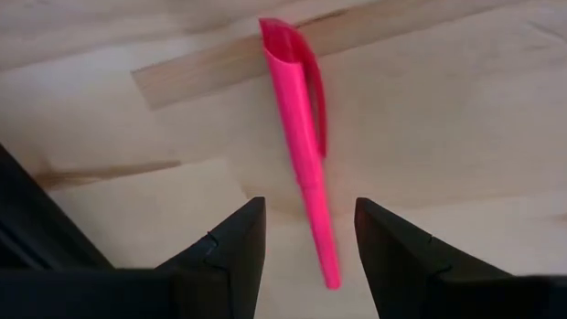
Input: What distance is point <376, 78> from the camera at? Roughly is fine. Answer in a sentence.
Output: It's 10 cm away.
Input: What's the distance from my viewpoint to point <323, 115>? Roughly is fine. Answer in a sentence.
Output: I'd say 11 cm.
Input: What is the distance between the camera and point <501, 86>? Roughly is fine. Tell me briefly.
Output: Close to 10 cm.
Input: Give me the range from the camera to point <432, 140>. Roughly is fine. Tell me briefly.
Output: Estimated at 11 cm.
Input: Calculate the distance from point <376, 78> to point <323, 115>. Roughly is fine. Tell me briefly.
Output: Around 2 cm, point to point.
